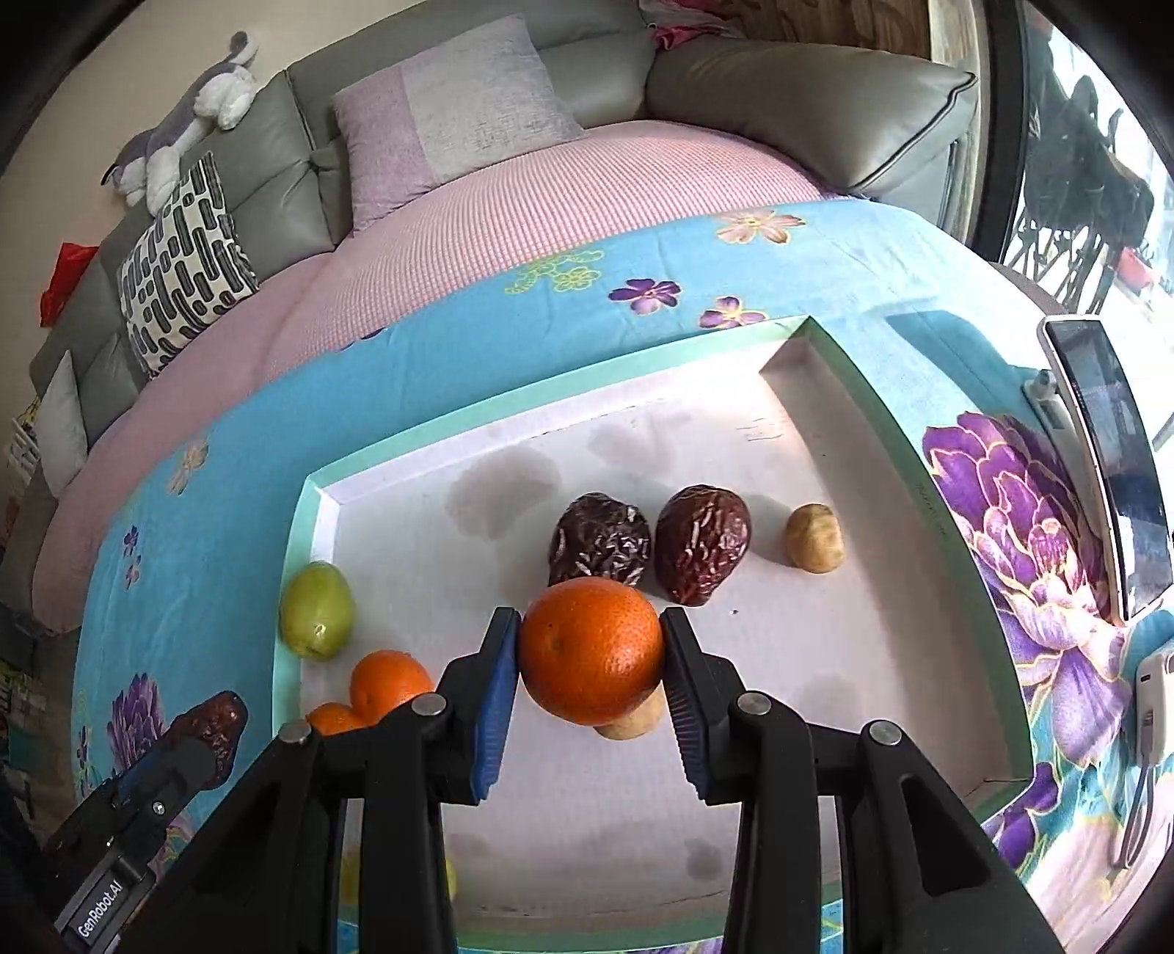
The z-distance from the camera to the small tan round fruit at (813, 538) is 6 inches.
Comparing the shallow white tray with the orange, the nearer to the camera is the orange.
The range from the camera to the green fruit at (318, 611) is 7 inches.
